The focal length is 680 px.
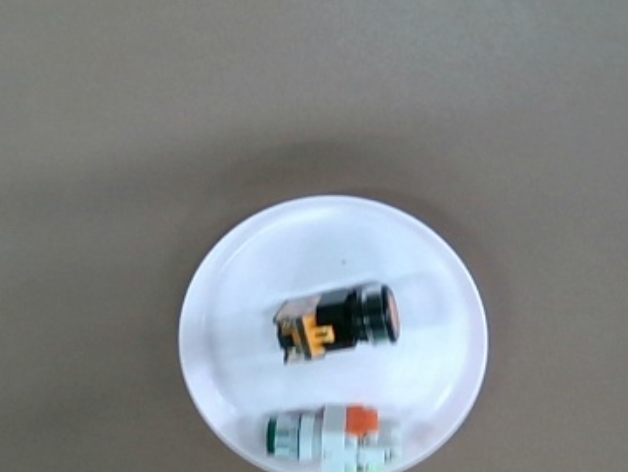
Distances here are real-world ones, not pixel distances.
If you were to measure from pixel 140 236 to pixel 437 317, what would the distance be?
0.19 m

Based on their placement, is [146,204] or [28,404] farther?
[28,404]

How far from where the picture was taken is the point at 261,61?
384 millimetres

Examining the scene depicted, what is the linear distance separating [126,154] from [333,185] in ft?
0.40

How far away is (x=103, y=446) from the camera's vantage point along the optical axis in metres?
0.44

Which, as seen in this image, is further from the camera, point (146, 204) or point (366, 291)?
point (146, 204)

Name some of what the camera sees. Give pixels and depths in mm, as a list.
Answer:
- switch (334, 323): 375 mm

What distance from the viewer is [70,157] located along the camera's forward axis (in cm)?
40.2

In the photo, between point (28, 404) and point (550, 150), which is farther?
point (28, 404)

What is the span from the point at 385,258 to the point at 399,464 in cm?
13.0

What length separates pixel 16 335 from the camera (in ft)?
1.41

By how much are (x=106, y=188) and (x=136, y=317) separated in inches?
3.19

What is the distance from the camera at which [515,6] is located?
36.9 centimetres

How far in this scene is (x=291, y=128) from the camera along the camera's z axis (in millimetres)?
391

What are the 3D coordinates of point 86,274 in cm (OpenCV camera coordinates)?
(-13.9, 2.4, 41.8)

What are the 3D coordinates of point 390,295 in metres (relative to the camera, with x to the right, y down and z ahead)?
(0.044, 0.034, 0.387)

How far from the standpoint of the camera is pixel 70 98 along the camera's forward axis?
39.4 cm

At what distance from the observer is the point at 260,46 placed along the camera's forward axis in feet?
1.25
